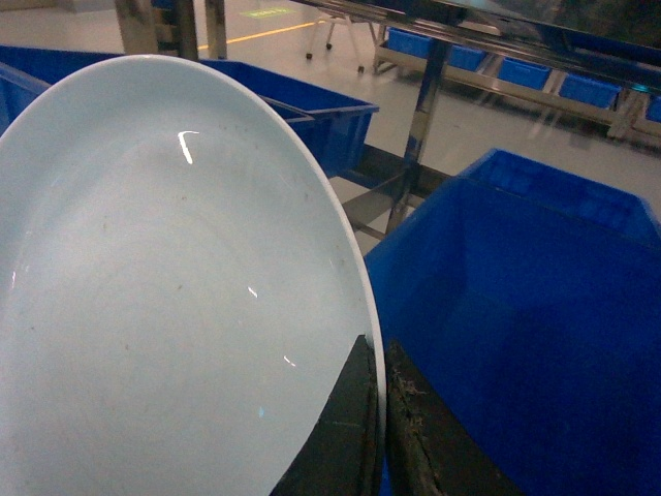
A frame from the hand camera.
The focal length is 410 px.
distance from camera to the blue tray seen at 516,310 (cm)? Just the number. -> 61.9
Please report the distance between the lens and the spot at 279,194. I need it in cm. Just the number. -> 11.5
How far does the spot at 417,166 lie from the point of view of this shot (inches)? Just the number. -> 41.9
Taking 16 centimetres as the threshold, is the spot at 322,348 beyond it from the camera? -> No
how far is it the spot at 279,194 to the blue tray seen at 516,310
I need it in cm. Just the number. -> 58.8
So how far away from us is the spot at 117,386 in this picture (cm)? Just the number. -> 13.5
